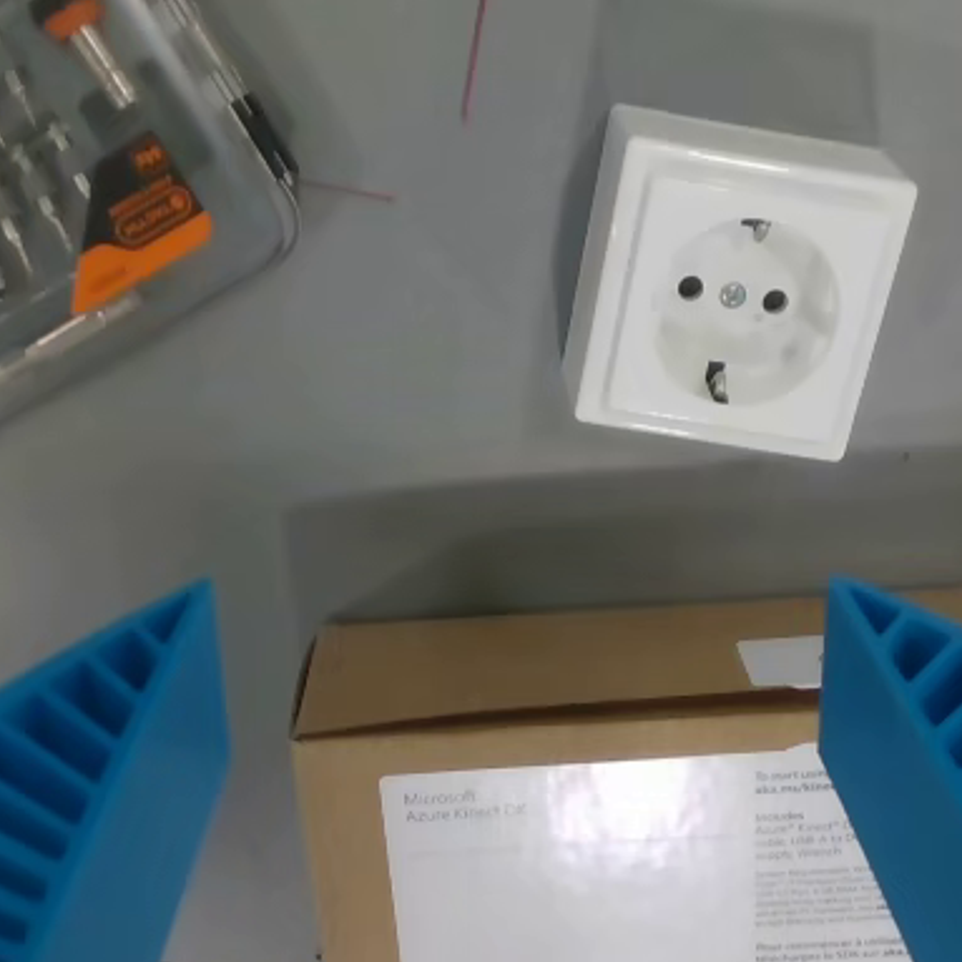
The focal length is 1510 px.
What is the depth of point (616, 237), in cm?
31.5
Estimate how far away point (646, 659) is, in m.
0.37
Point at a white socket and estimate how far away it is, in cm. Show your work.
Location: (744, 247)
Edge pixels: (584, 260), (883, 312)
Size in the image = sqrt((883 - 584)**2 + (312 - 260)**2) = 303 px
Actual size ~ 6.5 cm
Distance = focal length * actual size / size in the image = 1510 * 6.5 / 303 = 32.4 cm
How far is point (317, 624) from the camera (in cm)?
40.5
